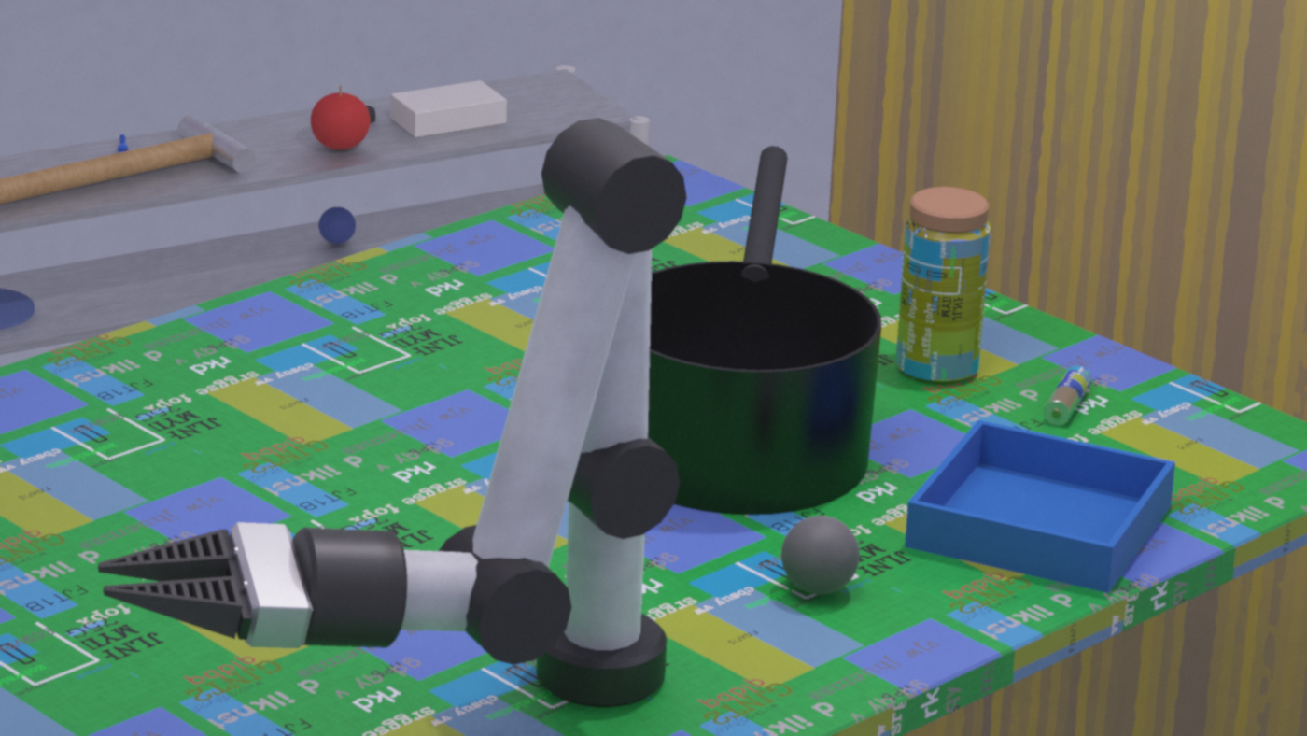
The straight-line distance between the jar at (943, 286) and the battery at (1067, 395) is 0.13m.
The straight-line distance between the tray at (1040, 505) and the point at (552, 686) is 0.46m.
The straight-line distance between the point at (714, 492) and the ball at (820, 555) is 0.16m.
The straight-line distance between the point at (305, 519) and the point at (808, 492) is 0.36m.
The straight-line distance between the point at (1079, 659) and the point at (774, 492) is 0.84m.
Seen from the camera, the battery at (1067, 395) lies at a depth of 3.06m.
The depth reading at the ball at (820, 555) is 2.76m.
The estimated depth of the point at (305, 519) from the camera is 2.87m.
